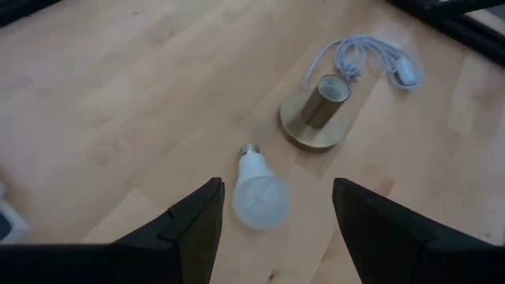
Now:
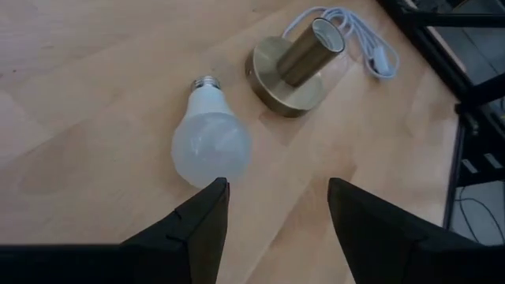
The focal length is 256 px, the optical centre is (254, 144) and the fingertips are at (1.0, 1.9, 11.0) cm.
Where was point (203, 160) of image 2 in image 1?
[255, 210]
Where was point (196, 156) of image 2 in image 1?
[249, 209]
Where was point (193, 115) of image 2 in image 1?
[242, 180]
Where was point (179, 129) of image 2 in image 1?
[235, 191]
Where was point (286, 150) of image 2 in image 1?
[321, 182]
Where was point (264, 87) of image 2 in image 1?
[293, 136]
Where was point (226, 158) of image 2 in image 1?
[269, 206]
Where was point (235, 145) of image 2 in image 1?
[274, 196]
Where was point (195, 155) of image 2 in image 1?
[248, 208]
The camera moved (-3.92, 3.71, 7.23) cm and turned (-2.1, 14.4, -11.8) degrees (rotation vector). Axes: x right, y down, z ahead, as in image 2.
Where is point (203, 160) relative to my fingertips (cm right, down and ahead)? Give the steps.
Match in image 1: (255, 210)
Lens distortion: small
Without the rotation = (255, 210) rotated by (2.1, -14.4, 11.8) degrees = (177, 194)
Disparity in y = 194 - 160 = 34 px
Pixels from centre = 194 - 144 = 50 px
Depth = (focal length * move down - pixels from centre * move ahead) / disparity = (256 * 3.71 - 50 * 7.23) / 34 = (949.76 - 361.5) / 34 = 588.26 / 34 = 17.3 cm
Right of the camera = (x - centre x) * depth / focal length = (203 - 254) * 17.3 / 256 = -3.4 cm
Down from the camera = (y - centre y) * depth / focal length = (160 - 144) * 17.3 / 256 = 1.1 cm
Offset = (right, down, depth) - fingertips = (-3.4, 1.1, 17.3) - (1.0, 1.9, 11.0) = (-4.4, -0.8, 6.3) cm
Between the fingers? no
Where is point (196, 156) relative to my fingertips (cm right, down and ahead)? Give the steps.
Match in image 1: (249, 209)
Lens distortion: small
Without the rotation = (249, 209) rotated by (2.1, -14.4, 11.8) degrees = (171, 192)
Disparity in y = 192 - 156 = 36 px
Pixels from centre = 192 - 144 = 48 px
Depth = (focal length * move down - pixels from centre * move ahead) / disparity = (256 * 3.71 - 48 * 7.23) / 36 = (949.76 - 347.04) / 36 = 602.72 / 36 = 16.7 cm
Right of the camera = (x - centre x) * depth / focal length = (196 - 254) * 16.7 / 256 = -3.8 cm
Down from the camera = (y - centre y) * depth / focal length = (156 - 144) * 16.7 / 256 = 0.8 cm
Offset = (right, down, depth) - fingertips = (-3.8, 0.8, 16.7) - (1.0, 1.9, 11.0) = (-4.8, -1.1, 5.7) cm
Between the fingers? no
